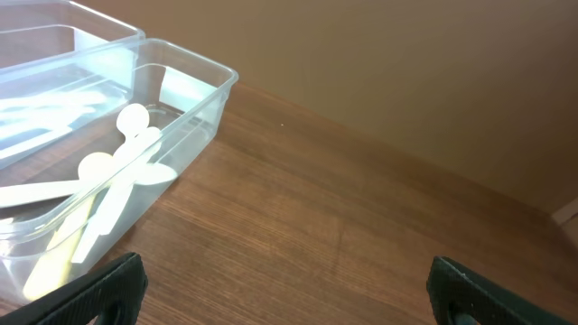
Query: Measured only along the gripper's pointing direction, how far away from the fingertips is the container seen at 123,72 (m)? Tell me briefly.
Result: About 0.311 meters along the axis.
Query: Please say if the container seen at 123,72 is on the left or right of the tool. Tell me briefly.
Result: Left, that's it.
Query: quick one: wrist camera frame, up or down for the fingers to point at the container seen at 123,72
Tell me briefly.
Result: Direction: up.
